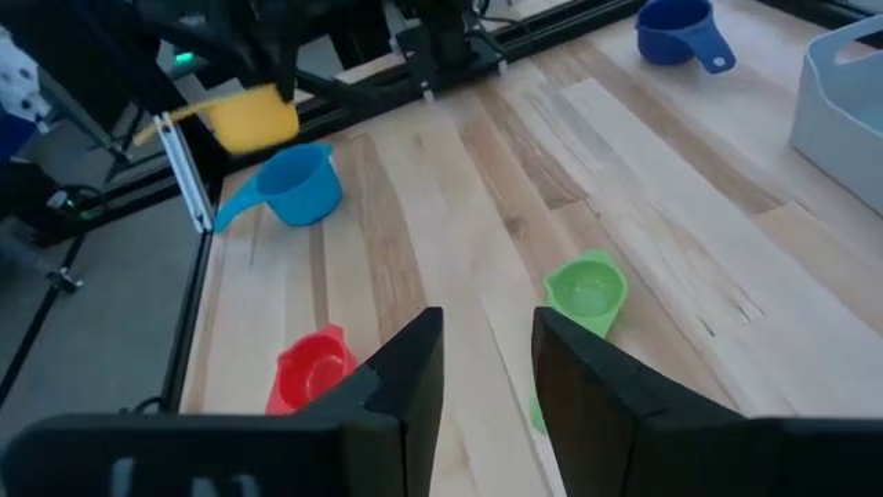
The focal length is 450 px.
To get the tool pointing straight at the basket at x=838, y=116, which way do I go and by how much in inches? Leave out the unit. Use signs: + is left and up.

-10.6, 1.4

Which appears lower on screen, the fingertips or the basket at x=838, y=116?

the fingertips

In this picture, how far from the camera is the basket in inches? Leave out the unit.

12.6

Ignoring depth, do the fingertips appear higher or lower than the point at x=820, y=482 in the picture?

higher

